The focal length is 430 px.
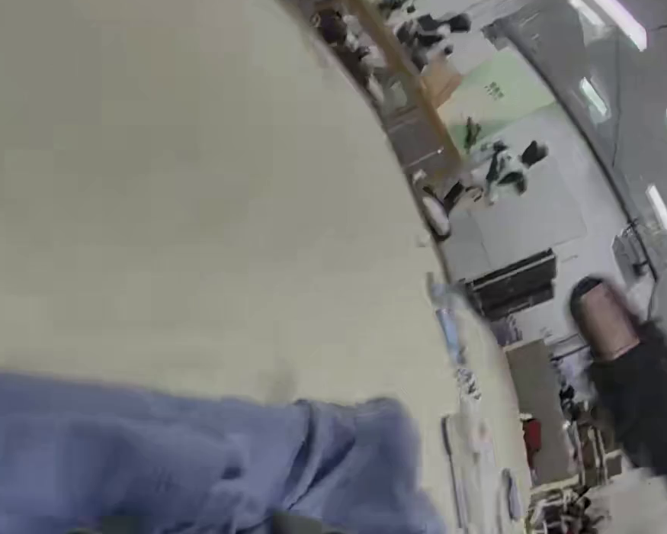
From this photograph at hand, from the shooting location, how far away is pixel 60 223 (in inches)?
6.11

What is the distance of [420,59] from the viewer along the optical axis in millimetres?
2297

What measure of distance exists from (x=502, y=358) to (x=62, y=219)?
132.11 inches

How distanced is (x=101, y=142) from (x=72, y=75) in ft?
0.153

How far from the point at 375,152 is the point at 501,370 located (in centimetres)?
236.3

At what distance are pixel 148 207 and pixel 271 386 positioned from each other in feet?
0.412

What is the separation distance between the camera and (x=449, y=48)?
405.3cm

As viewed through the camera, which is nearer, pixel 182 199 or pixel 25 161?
pixel 25 161

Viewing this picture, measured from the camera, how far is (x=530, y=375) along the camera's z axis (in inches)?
132.34

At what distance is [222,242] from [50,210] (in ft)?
0.389

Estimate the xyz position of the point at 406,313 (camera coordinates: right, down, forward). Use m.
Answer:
(0.102, 0.062, 0.602)

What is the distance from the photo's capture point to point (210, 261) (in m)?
0.242

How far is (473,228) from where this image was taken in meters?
5.006

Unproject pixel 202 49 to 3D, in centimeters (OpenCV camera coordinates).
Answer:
(-10.8, -20.5, 36.4)

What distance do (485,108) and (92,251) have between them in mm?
5468

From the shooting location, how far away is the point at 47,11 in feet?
0.646

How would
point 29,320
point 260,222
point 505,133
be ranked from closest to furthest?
point 29,320 → point 260,222 → point 505,133

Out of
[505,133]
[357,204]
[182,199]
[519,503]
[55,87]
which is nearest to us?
[55,87]

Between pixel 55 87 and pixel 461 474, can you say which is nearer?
pixel 55 87

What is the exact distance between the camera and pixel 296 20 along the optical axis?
0.877 metres

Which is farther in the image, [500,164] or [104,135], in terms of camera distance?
[500,164]

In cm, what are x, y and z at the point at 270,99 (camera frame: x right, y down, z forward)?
(-6.1, -18.7, 46.4)

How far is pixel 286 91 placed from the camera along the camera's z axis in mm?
527
